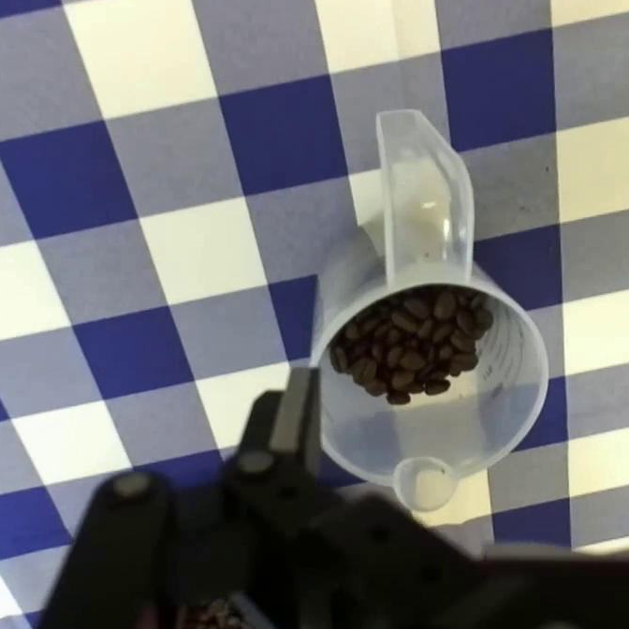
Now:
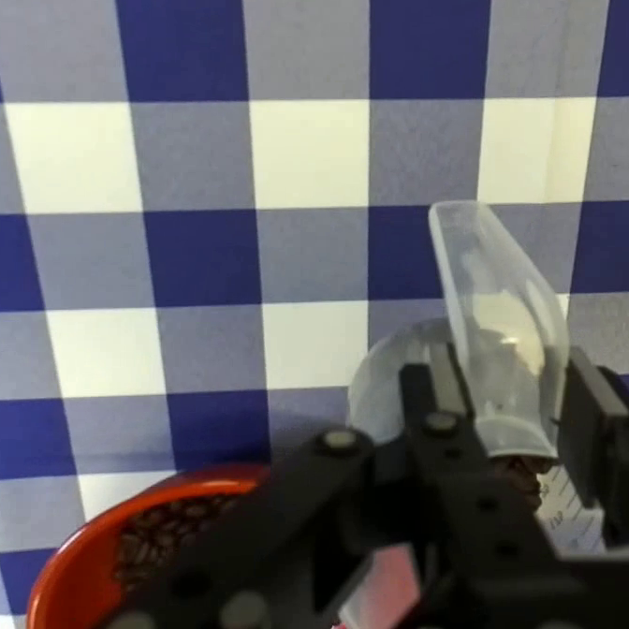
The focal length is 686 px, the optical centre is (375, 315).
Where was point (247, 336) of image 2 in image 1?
[189, 409]
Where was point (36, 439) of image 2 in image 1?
[30, 519]
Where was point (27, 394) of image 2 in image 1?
[14, 487]
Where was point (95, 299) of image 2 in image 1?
[50, 402]
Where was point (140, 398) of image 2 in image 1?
[111, 473]
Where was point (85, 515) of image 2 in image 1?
hidden
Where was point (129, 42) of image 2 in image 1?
[20, 193]
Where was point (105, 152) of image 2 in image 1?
[25, 285]
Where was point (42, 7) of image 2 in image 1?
out of view
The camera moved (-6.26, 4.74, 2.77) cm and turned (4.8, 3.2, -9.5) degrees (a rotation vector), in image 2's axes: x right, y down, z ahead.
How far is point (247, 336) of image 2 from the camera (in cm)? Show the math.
Same point in image 1: (189, 409)
Lens distortion: small
Without the rotation = (189, 409) rotated by (-4.8, -3.2, 9.5) degrees = (126, 434)
Disparity in x = 126 - 247 = -121 px
Pixels from centre = 126 - 375 = -249 px
Depth = (focal length * move right - pixels from centre * move ahead) / disparity = (686 * (-6.26) - (-249) * 2.77) / (-121) = (-4294.36 - (-689.73)) / (-121) = -3604.63 / (-121) = 29.8 cm
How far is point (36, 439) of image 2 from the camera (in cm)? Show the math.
Same point in image 1: (30, 519)
Lens distortion: small
Without the rotation = (30, 519) rotated by (-4.8, -3.2, 9.5) degrees = (-65, 523)
Disparity in x = -65 - 36 = -101 px
Pixels from centre = -65 - 375 = -440 px
Depth = (focal length * move right - pixels from centre * move ahead) / disparity = (686 * (-6.26) - (-440) * 2.77) / (-101) = (-4294.36 - (-1218.8)) / (-101) = -3075.56 / (-101) = 30.5 cm
